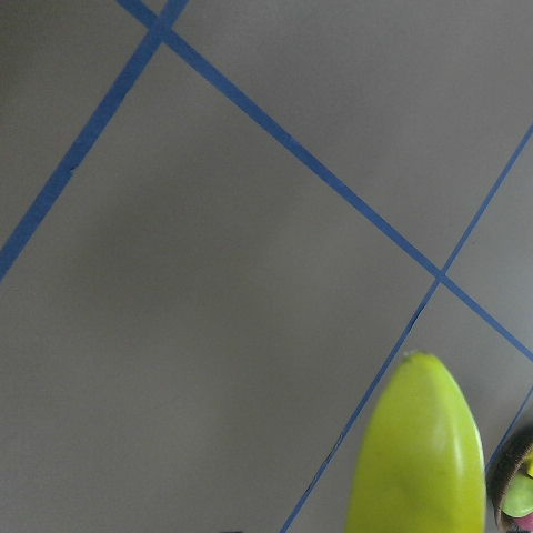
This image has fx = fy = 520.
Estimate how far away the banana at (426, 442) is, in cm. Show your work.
Physical size: about 3.1 cm
Opposite edges: (363, 442), (480, 442)
Size in the image = 480 - 363 = 117 px
Depth = focal length * physical size / size in the image = 520 * 3.1 / 117 = 13.8 cm
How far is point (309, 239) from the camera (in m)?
0.46
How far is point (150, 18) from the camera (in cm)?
31.7
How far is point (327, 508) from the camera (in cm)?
61.7
